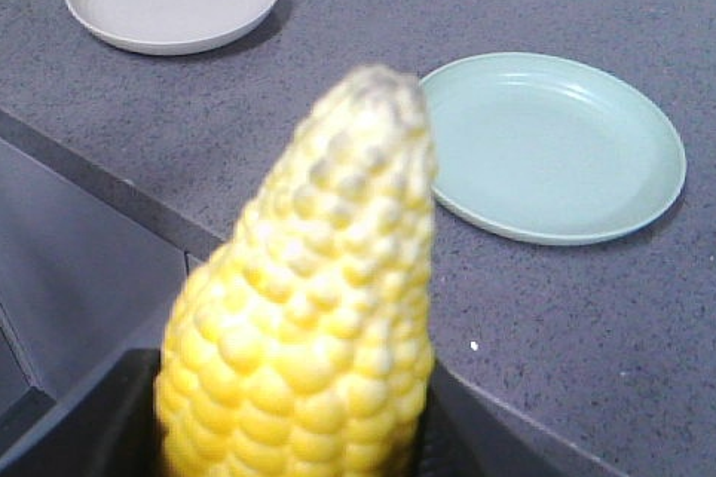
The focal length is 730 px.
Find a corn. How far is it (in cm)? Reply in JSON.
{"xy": [300, 358], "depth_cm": 9.1}
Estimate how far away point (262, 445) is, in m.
0.09
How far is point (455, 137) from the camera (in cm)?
55.9
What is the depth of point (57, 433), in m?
0.09
